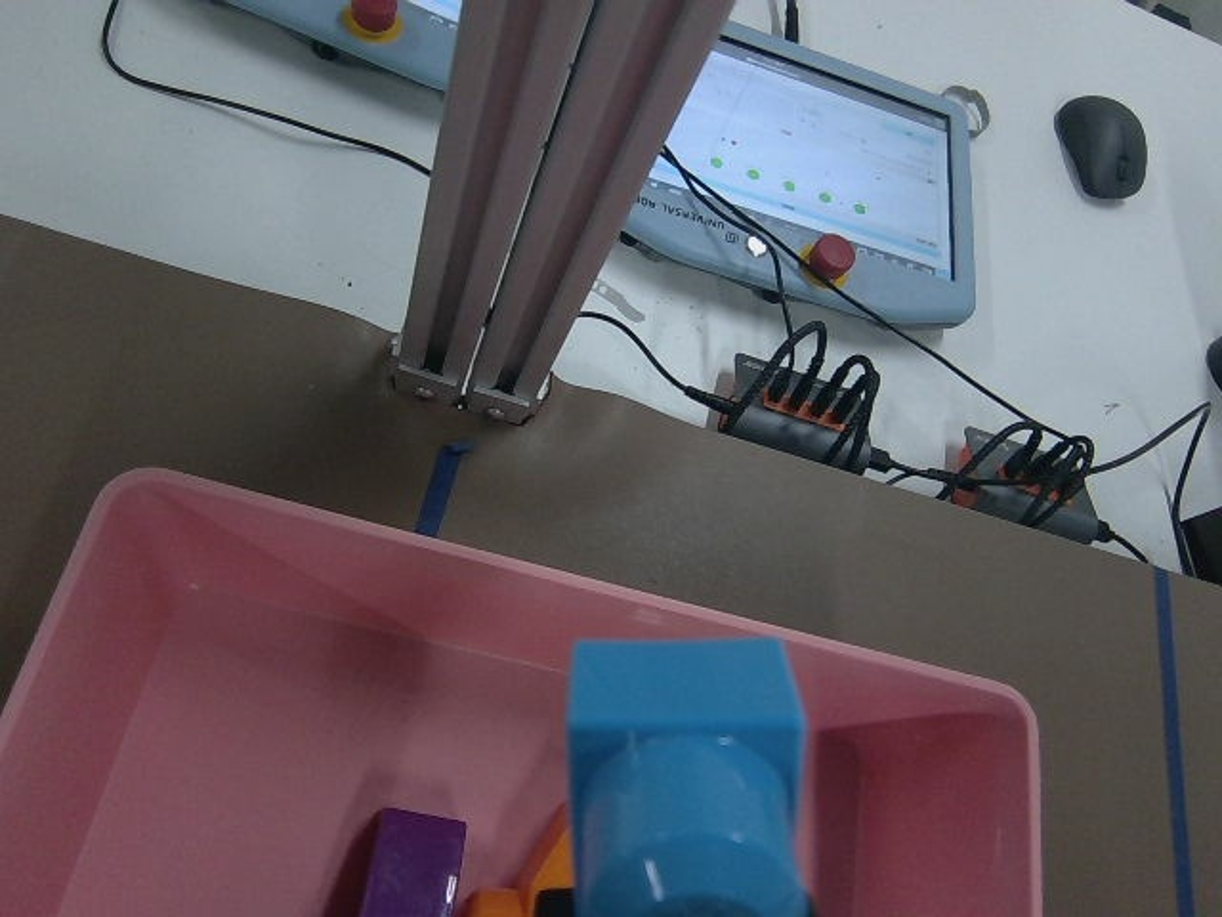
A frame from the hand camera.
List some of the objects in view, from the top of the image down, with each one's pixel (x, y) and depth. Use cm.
- black computer mouse: [1104, 140], 77.8 cm
- pink plastic bin: [220, 690], 33.9 cm
- purple block: [417, 858], 31.2 cm

